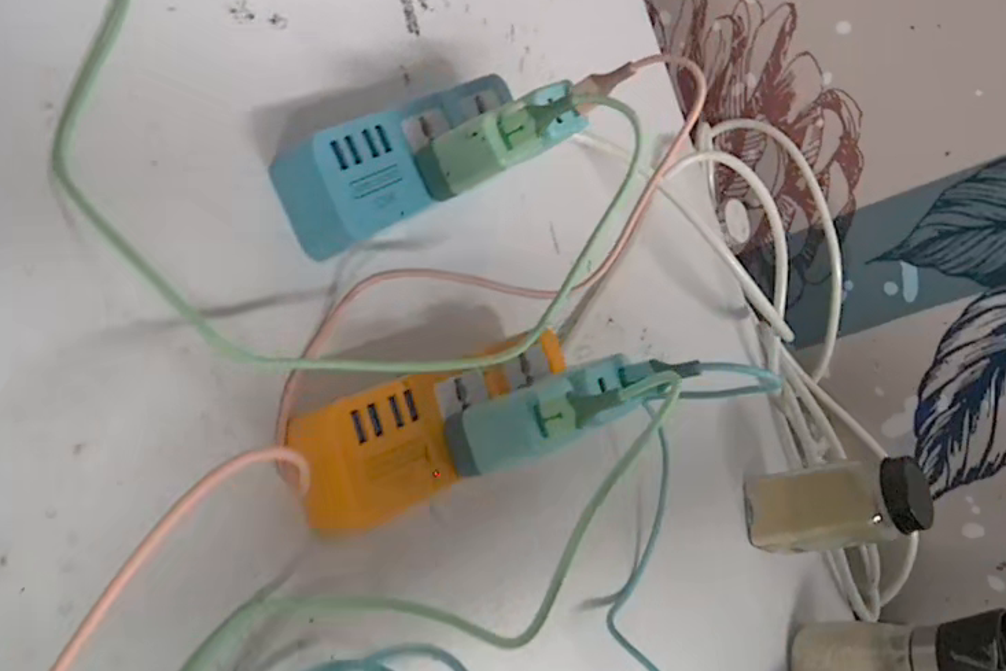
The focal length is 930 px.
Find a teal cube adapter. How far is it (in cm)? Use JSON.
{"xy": [346, 181], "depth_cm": 40.9}
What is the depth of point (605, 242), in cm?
60.0
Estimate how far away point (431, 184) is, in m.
0.44
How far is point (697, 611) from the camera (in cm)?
55.0
